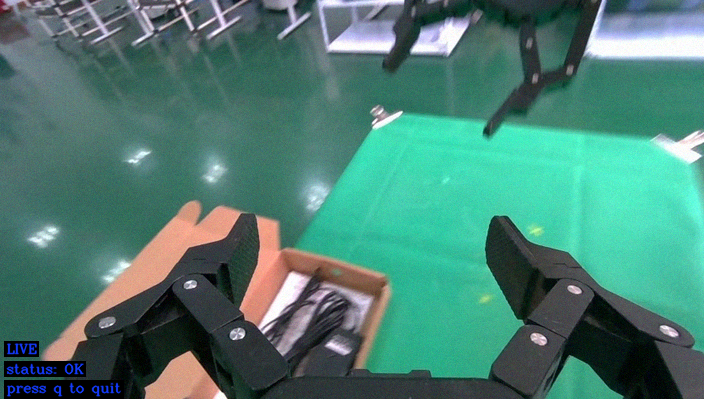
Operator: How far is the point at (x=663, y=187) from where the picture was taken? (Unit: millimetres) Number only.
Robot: 599
